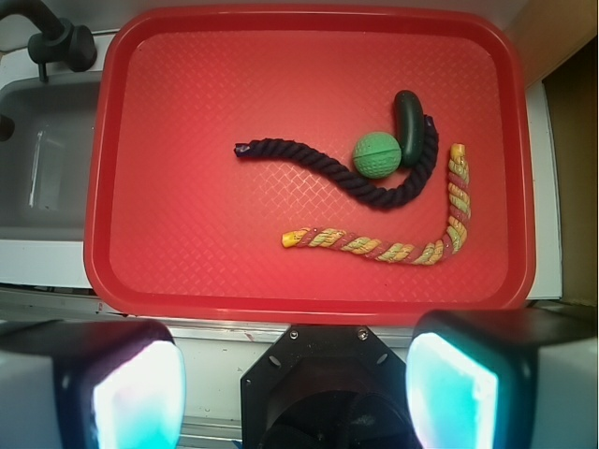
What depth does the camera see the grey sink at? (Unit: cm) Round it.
33

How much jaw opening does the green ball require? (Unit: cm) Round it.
4

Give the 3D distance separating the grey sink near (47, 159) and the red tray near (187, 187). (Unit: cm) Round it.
18

